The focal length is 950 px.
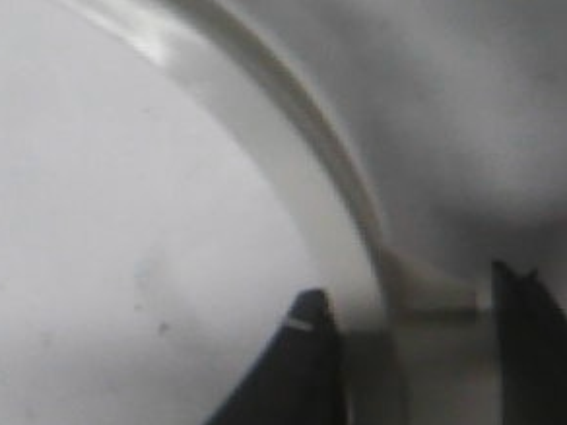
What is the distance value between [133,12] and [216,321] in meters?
0.057

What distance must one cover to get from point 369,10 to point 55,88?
0.045 metres

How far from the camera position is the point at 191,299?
5.57 inches

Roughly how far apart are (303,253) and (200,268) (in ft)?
0.049

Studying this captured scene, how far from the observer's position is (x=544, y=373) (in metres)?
0.090

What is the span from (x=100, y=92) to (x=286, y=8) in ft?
0.094

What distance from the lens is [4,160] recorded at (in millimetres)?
141

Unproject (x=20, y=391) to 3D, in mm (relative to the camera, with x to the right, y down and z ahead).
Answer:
(-37, 25, 149)

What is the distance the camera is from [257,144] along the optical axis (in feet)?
0.334

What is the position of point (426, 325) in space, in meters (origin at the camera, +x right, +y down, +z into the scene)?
(0.016, 0.013, 0.107)

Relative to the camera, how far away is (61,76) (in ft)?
0.446

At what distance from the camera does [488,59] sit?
0.412 feet

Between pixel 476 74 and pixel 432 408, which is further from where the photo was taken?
pixel 476 74

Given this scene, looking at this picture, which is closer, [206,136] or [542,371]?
[542,371]

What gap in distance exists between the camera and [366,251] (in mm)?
103

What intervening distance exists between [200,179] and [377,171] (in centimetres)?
2.5

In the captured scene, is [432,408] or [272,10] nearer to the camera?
[432,408]

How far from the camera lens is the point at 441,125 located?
0.423ft

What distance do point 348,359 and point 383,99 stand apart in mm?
40

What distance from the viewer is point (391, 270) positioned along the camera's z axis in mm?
108

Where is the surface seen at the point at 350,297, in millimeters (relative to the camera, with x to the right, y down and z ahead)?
(7, 9, 104)
